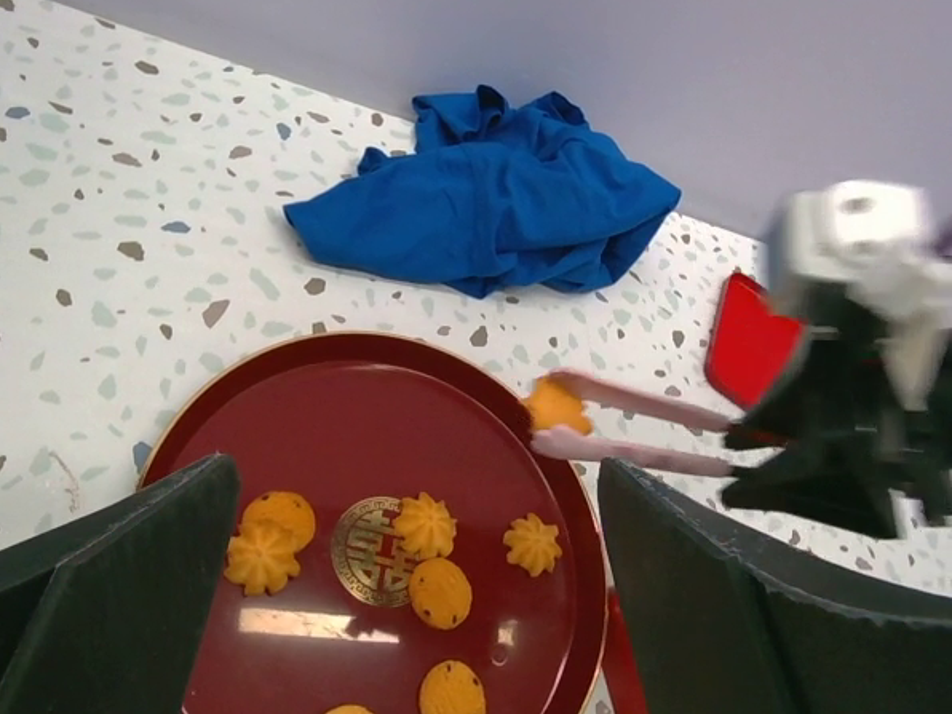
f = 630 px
Could you check if the dark red plate at <357, 422> is to the left or right of the cloth at <524, 197> in this image? Left
Direction check: does moving the cloth at <524, 197> to the gold emblem mean going left or right in the image? Left
With the gold emblem as the fixed target, is the round cookie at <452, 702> moved down or up in the image? Up
The cloth at <524, 197> needs to end up where the round cookie at <452, 702> is; how far left/right, up/down and forward/back should it go by the camera's axes? Left 60 mm; down 335 mm; back 156 mm
In this photo, would you say the cloth at <524, 197> is down or up from the dark red plate at <357, 422>? Up
